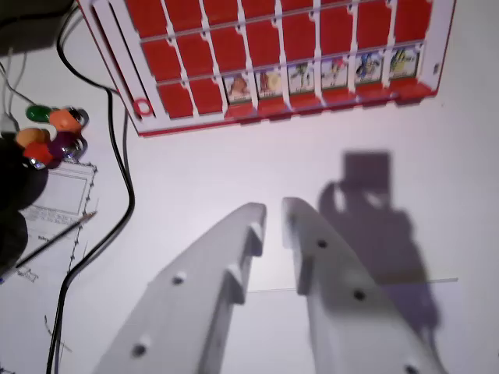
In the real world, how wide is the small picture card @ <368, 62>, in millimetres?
I'd put it at 25 millimetres.
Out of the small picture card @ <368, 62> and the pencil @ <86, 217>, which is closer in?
The small picture card is the nearer one.
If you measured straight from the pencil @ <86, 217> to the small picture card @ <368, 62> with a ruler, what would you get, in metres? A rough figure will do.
roughly 0.33 metres
